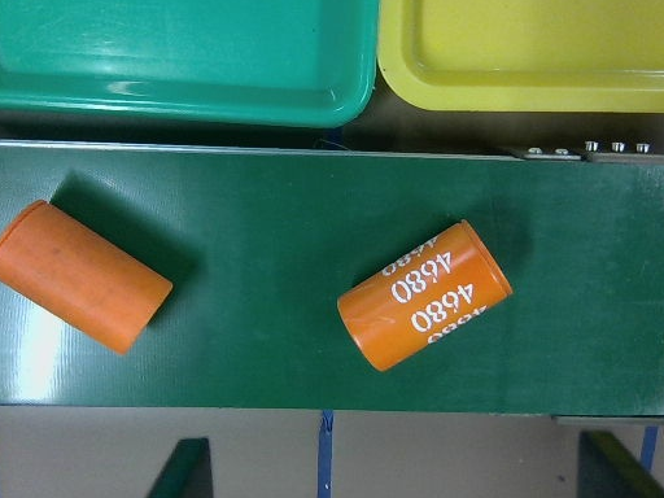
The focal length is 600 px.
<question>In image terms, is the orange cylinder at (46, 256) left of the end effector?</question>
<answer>Yep</answer>
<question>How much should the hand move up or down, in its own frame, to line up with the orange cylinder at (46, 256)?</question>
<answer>3 cm up</answer>
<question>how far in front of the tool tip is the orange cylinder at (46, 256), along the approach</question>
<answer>15 cm</answer>
